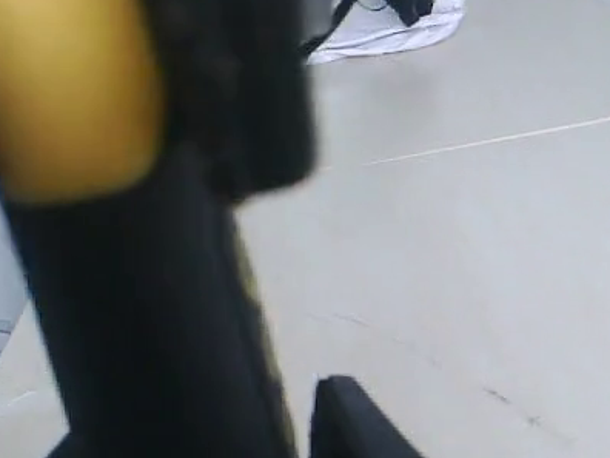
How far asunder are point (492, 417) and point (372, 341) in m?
0.10

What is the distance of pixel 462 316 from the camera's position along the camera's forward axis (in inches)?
19.89

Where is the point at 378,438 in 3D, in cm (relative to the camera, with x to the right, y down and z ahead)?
(0.9, 2.6, 9.7)

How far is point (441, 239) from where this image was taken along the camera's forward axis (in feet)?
1.94

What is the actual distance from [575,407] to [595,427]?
17 millimetres

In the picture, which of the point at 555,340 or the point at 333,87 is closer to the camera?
the point at 555,340

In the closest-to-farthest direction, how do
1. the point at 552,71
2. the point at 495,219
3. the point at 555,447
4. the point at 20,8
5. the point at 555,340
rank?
the point at 20,8 < the point at 555,447 < the point at 555,340 < the point at 495,219 < the point at 552,71

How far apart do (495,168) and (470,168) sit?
21mm

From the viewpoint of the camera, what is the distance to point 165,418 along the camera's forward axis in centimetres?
7.5

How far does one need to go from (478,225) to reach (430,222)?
37mm

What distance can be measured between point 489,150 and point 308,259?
21.8 cm

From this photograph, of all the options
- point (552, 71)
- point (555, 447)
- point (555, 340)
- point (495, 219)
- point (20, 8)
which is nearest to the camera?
point (20, 8)

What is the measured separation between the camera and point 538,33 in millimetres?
970

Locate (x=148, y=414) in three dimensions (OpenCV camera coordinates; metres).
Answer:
(-0.015, 0.018, 0.074)

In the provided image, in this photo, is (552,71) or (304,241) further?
(552,71)

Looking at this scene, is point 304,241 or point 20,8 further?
point 304,241

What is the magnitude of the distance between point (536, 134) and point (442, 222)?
16.7 cm

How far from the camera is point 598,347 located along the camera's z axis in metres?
0.46

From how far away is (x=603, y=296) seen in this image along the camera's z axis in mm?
501

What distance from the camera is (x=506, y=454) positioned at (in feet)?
1.31

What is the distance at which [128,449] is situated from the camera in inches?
2.97

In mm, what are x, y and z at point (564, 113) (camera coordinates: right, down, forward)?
(243, -109, 749)

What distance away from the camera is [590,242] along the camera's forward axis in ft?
1.82
